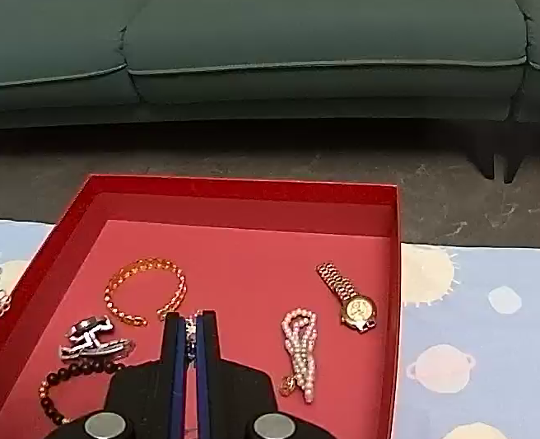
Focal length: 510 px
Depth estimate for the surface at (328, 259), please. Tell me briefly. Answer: It's roughly 36.1 centimeters from the lens.
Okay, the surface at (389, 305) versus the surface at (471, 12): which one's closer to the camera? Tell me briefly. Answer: The surface at (389, 305) is in front.
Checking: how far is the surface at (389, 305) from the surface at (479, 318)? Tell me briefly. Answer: Best guess: 6.2 centimeters.
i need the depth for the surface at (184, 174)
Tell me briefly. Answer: Approximately 109.8 centimeters.
